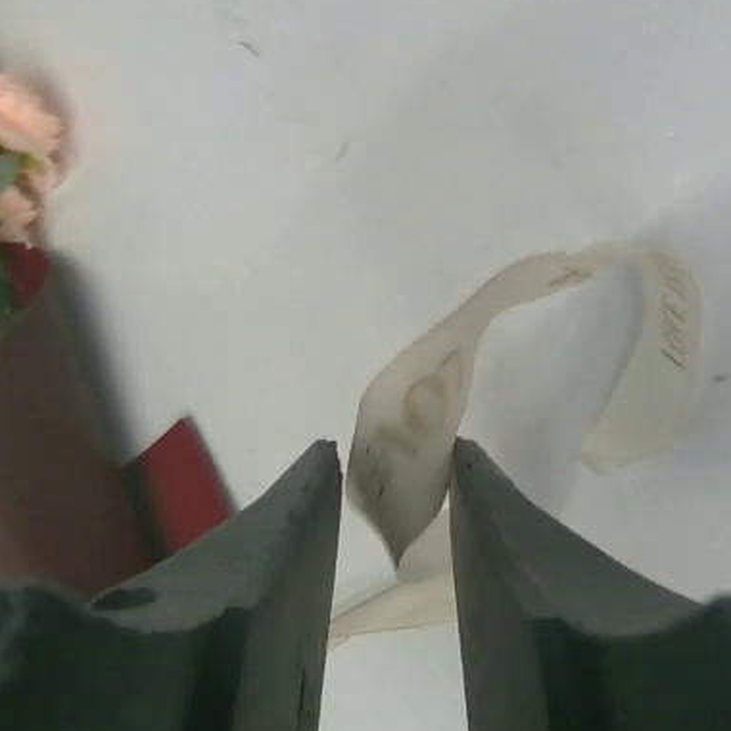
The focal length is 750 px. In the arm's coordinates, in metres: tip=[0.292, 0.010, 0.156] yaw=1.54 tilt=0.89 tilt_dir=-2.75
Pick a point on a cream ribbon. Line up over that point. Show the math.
Cream ribbon: pixel (411, 409)
Where the gripper would land: (392, 455)
Offset right in the picture: about 0.005 m
Offset up in the picture: about 0.010 m
Picture right, in the arm's axes = (cos(yaw), sin(yaw)) = (cos(1.54), sin(1.54)) = (0.031, 1.000)
Picture up, in the arm's axes = (-sin(yaw), cos(yaw)) = (-1.000, 0.031)
Move = offset right * picture right + offset up * picture up = 0.005 * (0.031, 1.000) + 0.010 * (-1.000, 0.031) = (-0.010, 0.005) m
Target = tip + move = (0.292, 0.010) + (-0.010, 0.005) = (0.282, 0.015) m
Distance to move = sqrt((-0.010)^2 + 0.005^2) = 0.011 m
Lined up to begin with (within 0.02 m)? 0.011 < 0.02, so yes
